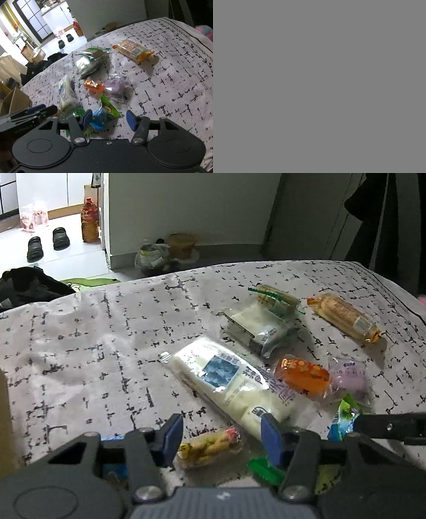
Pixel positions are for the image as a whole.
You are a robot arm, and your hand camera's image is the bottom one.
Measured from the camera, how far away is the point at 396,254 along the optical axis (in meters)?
0.421

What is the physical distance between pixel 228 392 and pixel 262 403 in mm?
29

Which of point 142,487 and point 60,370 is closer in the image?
point 142,487

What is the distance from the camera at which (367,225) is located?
561 mm

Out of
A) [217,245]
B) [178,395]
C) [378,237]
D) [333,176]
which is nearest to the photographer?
[178,395]

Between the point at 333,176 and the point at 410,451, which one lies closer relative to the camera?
the point at 410,451

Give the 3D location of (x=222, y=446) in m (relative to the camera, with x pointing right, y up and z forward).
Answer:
(0.006, -0.072, 0.172)

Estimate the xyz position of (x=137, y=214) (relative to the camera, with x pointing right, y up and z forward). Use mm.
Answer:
(-365, 631, 1058)

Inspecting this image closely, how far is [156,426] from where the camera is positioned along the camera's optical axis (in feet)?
0.635

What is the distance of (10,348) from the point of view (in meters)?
0.225

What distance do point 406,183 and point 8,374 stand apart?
2.340 feet

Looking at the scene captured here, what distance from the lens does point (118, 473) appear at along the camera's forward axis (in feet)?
0.495

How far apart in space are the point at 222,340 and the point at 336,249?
1.037 metres

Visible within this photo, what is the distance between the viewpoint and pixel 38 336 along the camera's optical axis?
239 mm

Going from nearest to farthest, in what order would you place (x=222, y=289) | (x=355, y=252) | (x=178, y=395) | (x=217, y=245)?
(x=178, y=395), (x=222, y=289), (x=355, y=252), (x=217, y=245)

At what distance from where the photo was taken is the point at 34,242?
3.910 feet

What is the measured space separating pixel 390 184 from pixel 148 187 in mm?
993

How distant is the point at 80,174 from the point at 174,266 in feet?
5.006

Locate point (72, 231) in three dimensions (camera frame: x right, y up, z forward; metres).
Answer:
(-1.034, 0.850, 1.501)

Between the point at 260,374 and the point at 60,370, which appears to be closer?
the point at 260,374

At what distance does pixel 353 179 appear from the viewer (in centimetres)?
79.7

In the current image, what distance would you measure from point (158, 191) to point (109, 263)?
444mm

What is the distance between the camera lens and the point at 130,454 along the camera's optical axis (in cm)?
8.0
